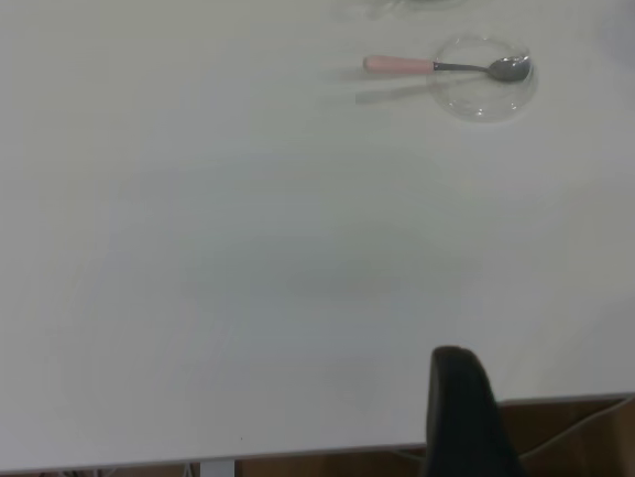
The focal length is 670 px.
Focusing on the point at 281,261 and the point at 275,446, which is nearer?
the point at 275,446

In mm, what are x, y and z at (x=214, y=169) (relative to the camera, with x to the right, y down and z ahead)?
(-83, -56, 541)

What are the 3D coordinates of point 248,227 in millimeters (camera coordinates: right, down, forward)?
(-53, -8, 517)

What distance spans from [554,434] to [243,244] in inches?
34.45

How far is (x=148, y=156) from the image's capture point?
0.55 meters

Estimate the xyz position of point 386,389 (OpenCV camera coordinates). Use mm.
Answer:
(47, 103, 459)

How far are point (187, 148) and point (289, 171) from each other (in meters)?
0.09

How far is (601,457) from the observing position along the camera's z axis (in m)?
1.15

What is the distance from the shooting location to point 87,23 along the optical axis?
24.06 inches

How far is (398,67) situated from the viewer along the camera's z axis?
53.1 centimetres

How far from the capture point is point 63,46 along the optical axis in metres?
0.60

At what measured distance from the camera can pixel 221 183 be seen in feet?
1.75

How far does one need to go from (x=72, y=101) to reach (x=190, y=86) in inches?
3.92

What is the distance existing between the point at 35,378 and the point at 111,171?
0.554 ft

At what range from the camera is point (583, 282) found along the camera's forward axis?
0.49 meters

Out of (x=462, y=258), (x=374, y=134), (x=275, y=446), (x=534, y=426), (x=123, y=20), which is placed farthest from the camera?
(x=534, y=426)

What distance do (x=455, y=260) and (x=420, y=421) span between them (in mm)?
121

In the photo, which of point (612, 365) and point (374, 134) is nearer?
point (612, 365)

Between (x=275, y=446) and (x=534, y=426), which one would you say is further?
(x=534, y=426)

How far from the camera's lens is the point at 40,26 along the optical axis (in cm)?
61.1

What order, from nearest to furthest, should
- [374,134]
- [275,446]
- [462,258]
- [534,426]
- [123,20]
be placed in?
[275,446] < [462,258] < [374,134] < [123,20] < [534,426]

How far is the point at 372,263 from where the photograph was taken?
0.50m

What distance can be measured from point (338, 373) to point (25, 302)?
0.23m
